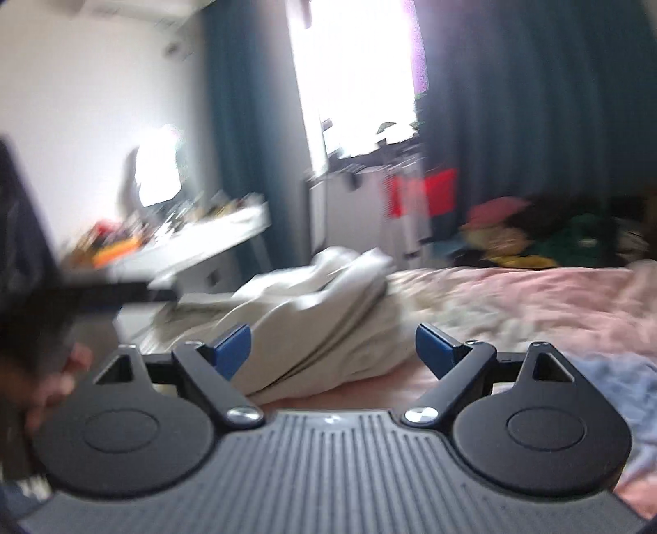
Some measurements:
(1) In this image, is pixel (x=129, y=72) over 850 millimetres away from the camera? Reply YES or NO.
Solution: YES.
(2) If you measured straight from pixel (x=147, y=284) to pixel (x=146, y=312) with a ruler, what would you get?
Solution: 1132 millimetres.
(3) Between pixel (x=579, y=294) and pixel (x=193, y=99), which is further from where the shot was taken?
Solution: Pixel (x=193, y=99).
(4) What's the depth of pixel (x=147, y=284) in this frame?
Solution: 200 millimetres.
